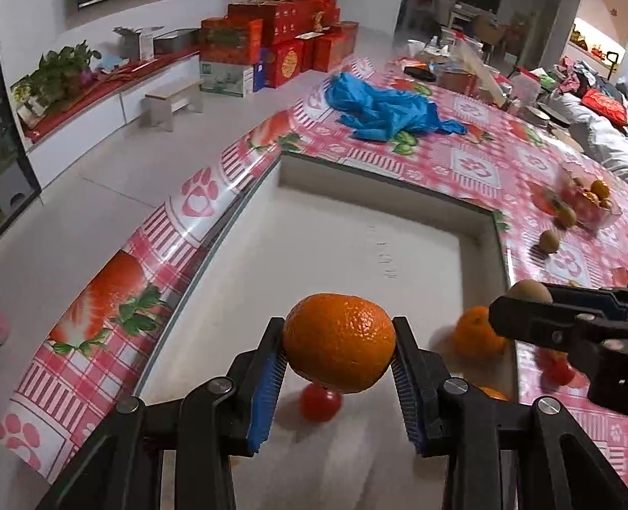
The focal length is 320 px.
### am i right that point (234, 438) is further from camera than point (530, 251)
Return a boolean.
false

### the camera and point (367, 313) more than 0.044 m apart? Return a boolean.
true

### How far into the scene is point (543, 431), counting from the camera? In m, please.
around 0.052 m

### How far is point (367, 313) from point (234, 438)? In m, please.
around 0.056 m

### What is the direct line distance between point (375, 316) and point (543, 431)? In m, please.
around 0.063 m

### Is point (375, 316) set back farther from the camera than point (153, 69)? Return a boolean.
false

### Find the depth of point (310, 183). In m, please.
around 0.293 m

